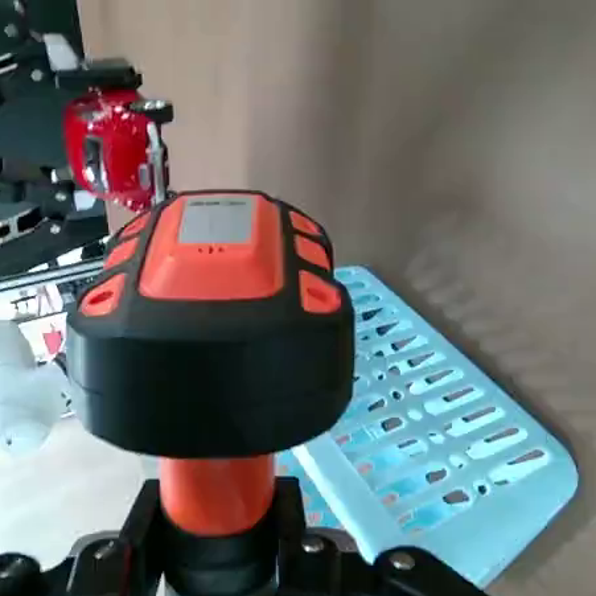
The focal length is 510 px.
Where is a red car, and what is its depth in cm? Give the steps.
Position in the image: (111, 126)
Opposite edges: (118, 90), (118, 204)
Size in pixels = 204 - 90 = 114 px
True size ~ 6.7 cm
Depth = focal length * true size / size in pixels = 510 * 6.7 / 114 = 30.0 cm
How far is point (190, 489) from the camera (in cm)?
12.2
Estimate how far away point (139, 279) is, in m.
0.123
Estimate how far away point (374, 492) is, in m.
0.294
